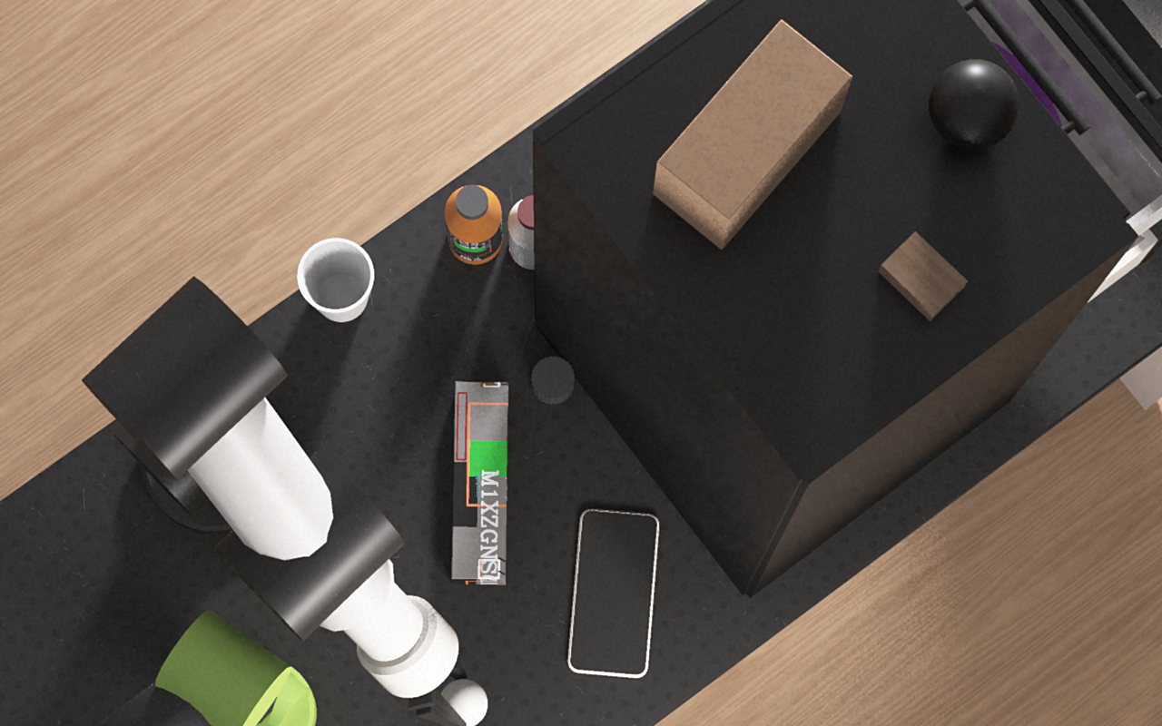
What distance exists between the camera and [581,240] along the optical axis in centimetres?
236.4

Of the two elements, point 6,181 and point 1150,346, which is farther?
point 6,181

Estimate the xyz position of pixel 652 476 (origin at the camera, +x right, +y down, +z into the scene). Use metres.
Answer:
(0.067, 0.108, 2.854)

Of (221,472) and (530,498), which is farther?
(530,498)

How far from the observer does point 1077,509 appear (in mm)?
3726

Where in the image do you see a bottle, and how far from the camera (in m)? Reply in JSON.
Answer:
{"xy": [474, 224], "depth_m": 2.789}

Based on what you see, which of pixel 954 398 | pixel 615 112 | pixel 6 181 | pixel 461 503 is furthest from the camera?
pixel 6 181

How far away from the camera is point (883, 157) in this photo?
2263 millimetres

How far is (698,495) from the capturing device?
267.7cm

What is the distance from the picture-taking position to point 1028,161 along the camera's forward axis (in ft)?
7.426

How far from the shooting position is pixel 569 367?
112.20 inches

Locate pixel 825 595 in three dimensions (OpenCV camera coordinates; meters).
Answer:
(0.230, 0.219, 2.840)

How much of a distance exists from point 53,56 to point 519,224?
1.230 meters

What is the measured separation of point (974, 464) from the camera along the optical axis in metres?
2.866

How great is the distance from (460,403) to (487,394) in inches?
1.03

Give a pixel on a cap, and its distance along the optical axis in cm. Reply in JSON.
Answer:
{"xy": [553, 380], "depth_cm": 284.7}

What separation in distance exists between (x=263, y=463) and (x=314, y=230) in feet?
4.866

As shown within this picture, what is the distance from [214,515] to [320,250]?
0.873 ft

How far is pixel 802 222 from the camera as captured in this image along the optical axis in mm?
2251
